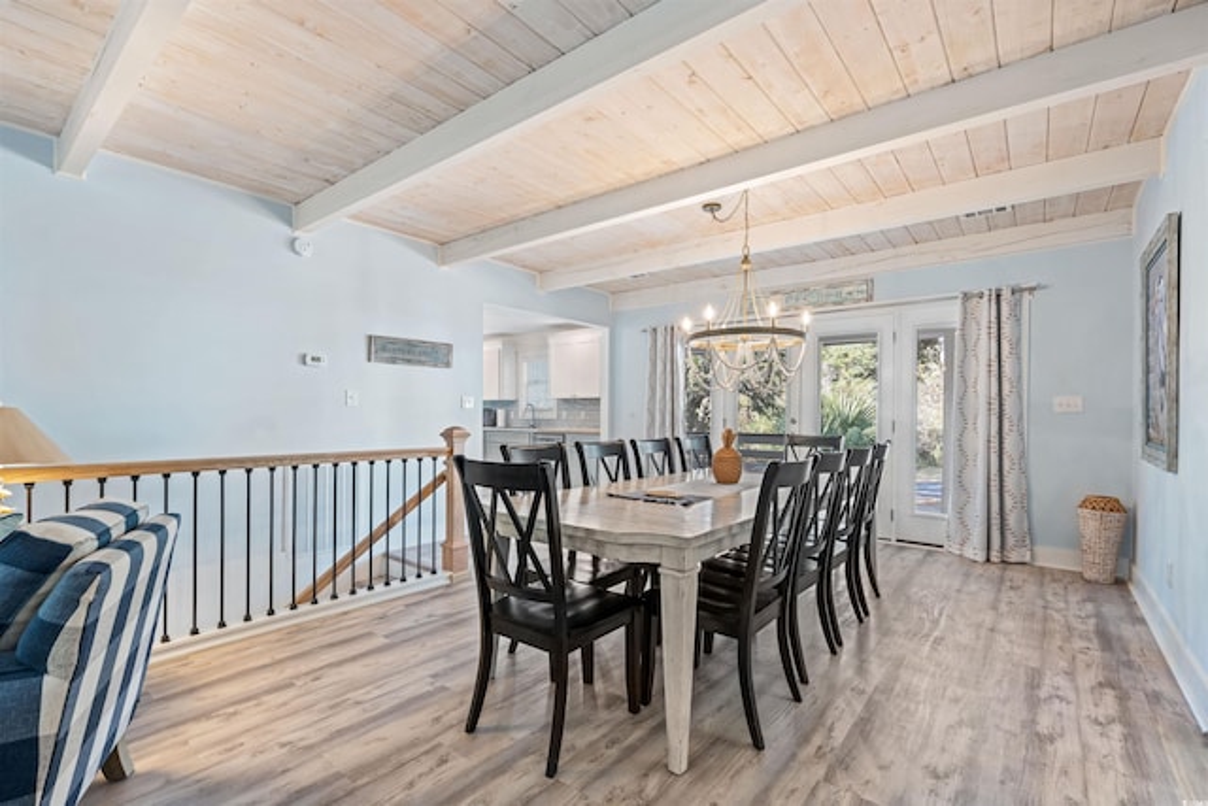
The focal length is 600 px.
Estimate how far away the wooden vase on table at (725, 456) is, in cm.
330.3
